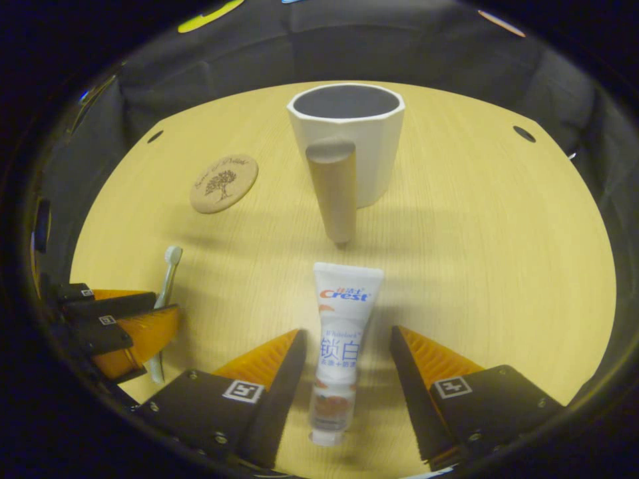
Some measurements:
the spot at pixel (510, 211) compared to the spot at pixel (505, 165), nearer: spot at pixel (510, 211)
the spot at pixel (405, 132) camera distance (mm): 243
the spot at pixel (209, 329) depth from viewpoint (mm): 160
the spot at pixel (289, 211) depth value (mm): 202
